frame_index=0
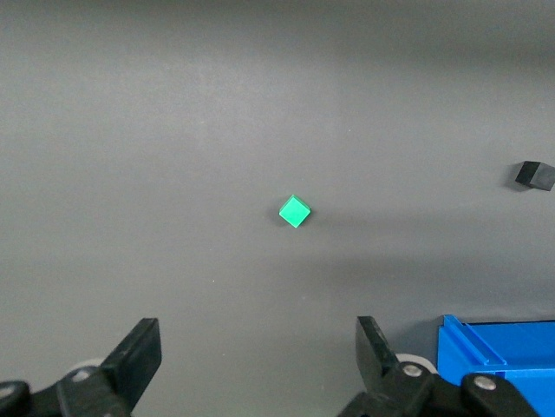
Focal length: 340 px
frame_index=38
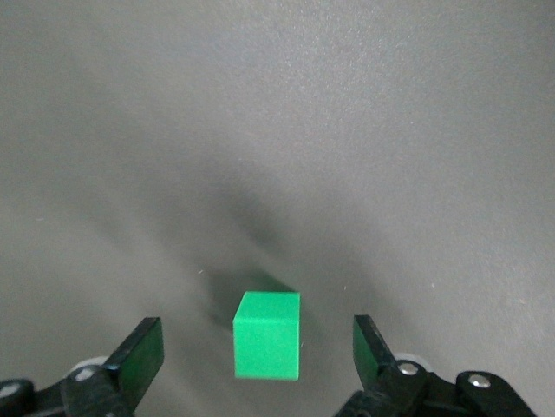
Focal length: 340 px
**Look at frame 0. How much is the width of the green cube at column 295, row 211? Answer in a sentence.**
The physical width of the green cube at column 295, row 211 comes out to 4.1 cm.

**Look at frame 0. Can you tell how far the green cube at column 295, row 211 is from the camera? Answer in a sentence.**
The green cube at column 295, row 211 lies at roughly 52.7 cm from the camera.

